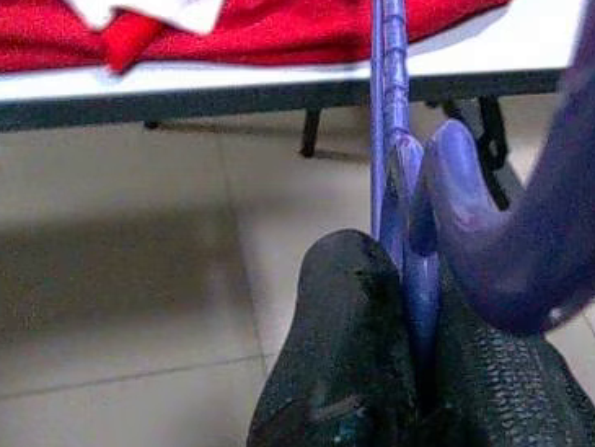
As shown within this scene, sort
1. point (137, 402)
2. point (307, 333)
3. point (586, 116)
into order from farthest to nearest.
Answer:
point (137, 402) > point (307, 333) > point (586, 116)

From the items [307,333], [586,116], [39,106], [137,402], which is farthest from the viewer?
[137,402]

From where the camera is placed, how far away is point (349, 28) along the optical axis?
28.3cm

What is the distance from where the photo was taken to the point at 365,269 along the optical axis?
74mm

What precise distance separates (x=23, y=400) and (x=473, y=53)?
32.01 inches

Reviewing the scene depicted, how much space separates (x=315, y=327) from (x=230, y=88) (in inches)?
8.50

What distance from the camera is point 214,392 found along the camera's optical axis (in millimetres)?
929

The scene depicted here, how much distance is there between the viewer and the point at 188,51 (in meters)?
0.272

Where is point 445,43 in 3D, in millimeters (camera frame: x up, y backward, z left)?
(87, -312, -71)

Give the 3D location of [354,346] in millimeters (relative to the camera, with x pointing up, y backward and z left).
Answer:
(-12, -63, -6)

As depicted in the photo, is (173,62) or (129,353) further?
(129,353)

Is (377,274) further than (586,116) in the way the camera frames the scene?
Yes

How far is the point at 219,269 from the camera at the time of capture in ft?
3.436

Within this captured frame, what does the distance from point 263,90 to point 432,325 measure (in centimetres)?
21.7

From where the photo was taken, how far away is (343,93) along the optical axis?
0.946 ft

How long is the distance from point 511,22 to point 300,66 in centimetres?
12.5

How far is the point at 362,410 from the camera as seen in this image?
0.057m

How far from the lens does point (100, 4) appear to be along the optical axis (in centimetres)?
26.7

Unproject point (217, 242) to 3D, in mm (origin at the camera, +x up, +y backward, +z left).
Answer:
(-31, -1078, 127)

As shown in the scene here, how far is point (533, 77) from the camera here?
0.316 metres

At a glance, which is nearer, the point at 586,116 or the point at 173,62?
the point at 586,116

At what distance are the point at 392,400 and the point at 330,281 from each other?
18mm
